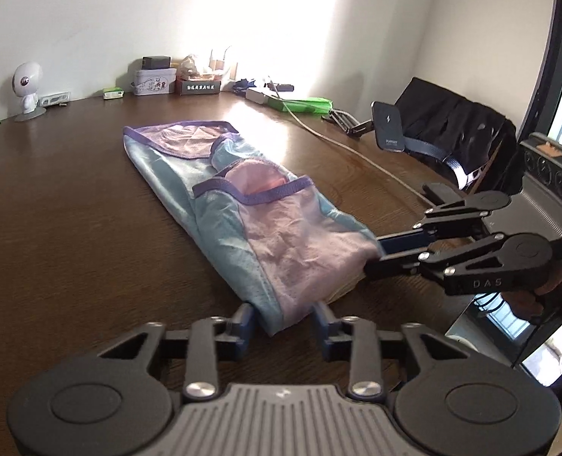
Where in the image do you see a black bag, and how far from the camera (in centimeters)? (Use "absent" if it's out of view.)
<449, 125>, 77.2 centimetres
